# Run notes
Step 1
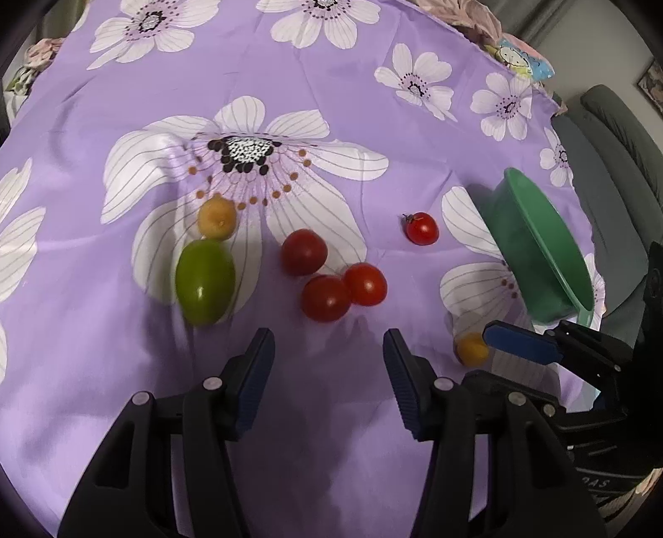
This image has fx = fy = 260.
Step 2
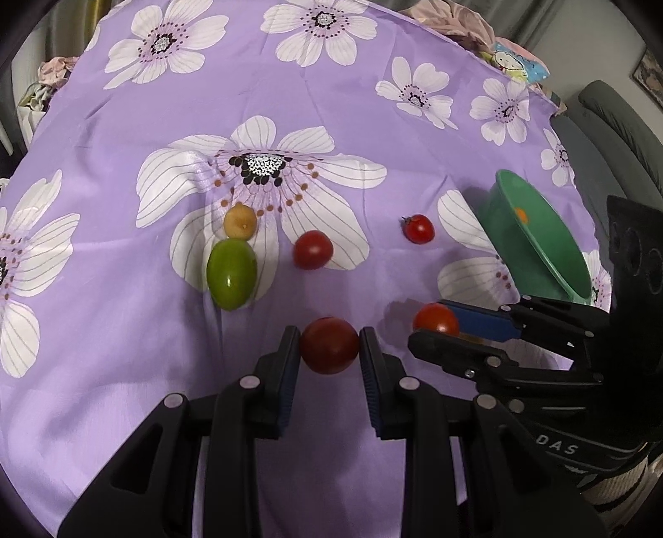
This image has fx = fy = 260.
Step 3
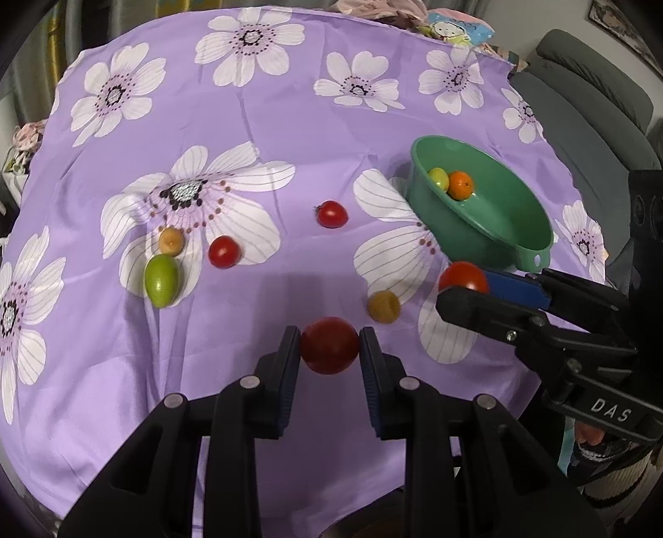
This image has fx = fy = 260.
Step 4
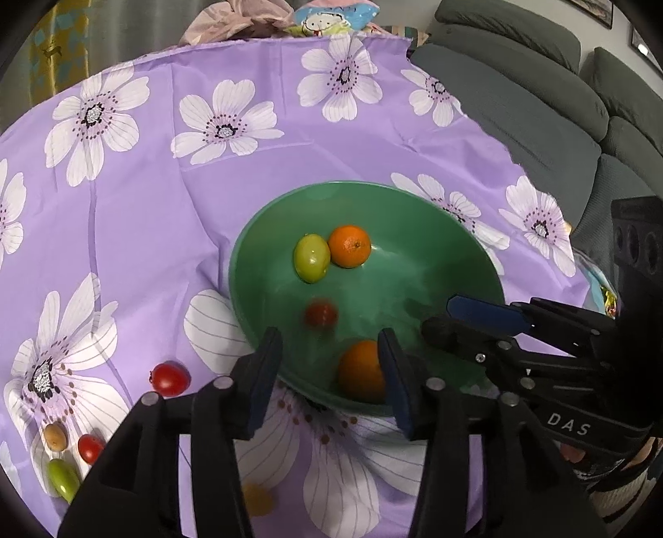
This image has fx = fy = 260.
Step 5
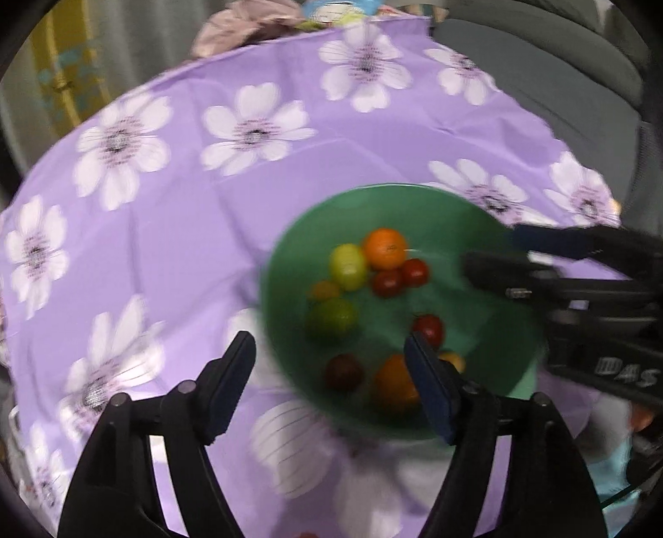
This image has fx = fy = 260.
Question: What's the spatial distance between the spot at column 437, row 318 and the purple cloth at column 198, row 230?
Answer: Around 0.307 metres, point to point.

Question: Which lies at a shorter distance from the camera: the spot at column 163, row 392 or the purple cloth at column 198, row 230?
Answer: That's the spot at column 163, row 392.

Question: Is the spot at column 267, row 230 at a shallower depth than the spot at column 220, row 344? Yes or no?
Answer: No.

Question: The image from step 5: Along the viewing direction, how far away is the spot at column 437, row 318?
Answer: That's 0.197 metres.

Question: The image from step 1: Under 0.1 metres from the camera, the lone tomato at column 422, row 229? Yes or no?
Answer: No.

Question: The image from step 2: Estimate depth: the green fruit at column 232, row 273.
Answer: 0.142 metres.

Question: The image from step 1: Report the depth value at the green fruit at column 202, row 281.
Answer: The green fruit at column 202, row 281 sits about 0.111 metres away.

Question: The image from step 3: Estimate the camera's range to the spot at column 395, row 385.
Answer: That's 0.076 metres.

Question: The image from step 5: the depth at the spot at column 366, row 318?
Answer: Around 0.229 metres.

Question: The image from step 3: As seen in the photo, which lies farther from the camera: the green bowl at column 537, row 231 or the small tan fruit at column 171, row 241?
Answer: The farther one is the green bowl.

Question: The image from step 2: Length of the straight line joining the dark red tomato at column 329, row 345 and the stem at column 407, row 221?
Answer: Somewhere around 0.167 metres.

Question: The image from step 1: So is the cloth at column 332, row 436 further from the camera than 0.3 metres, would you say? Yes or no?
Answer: No.

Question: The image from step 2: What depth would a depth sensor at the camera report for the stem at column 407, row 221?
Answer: Maybe 0.236 metres.

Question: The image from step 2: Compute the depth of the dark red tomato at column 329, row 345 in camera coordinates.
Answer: Its depth is about 0.108 metres.

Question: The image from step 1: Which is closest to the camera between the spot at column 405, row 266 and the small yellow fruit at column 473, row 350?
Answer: Should be the small yellow fruit at column 473, row 350.

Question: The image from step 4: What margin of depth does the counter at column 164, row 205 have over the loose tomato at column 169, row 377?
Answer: Around 0.132 metres, I think.

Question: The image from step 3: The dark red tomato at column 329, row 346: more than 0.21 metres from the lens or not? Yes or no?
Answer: No.

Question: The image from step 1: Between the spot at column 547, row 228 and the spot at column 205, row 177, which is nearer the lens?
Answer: The spot at column 205, row 177, it seems.

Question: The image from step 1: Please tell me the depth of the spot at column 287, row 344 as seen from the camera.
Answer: Its depth is about 0.139 metres.

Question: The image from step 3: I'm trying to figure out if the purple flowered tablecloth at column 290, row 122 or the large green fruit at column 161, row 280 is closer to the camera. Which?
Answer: The large green fruit, it seems.

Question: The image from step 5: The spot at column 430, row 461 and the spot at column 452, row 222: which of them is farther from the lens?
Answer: The spot at column 452, row 222 lies farther out.

